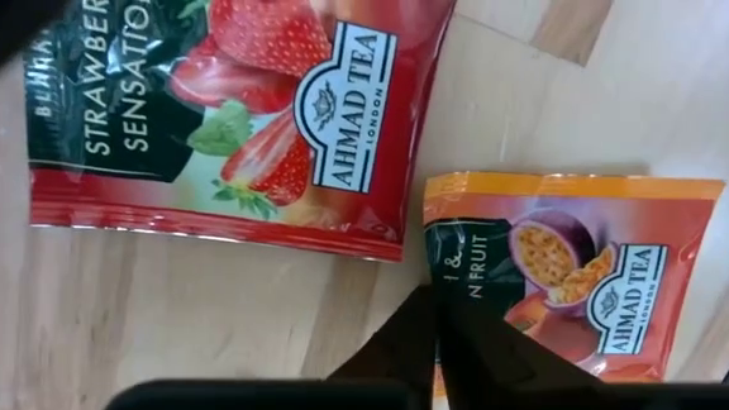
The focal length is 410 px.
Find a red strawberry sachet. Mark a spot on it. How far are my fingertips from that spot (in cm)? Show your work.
Where the fingertips would meet: pixel (437, 303), depth ≈ 11.0 cm
Red strawberry sachet: pixel (247, 115), depth ≈ 6.3 cm
Forward = object depth − fingertip depth = 6.3 − 11.0 = -4.7 cm
Right of the fingertips ≈ -3.3 cm
Down from the fingertips ≈ -3.7 cm
Distance = √(forward² + right² + down²) = √((-4.7)² + (-3.3)² + (-3.7)²) = 6.8 cm
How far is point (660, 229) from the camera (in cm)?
7.9
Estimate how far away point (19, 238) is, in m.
0.063
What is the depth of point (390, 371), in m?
0.062
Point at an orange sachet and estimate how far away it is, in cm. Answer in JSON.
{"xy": [575, 271], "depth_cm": 8.0}
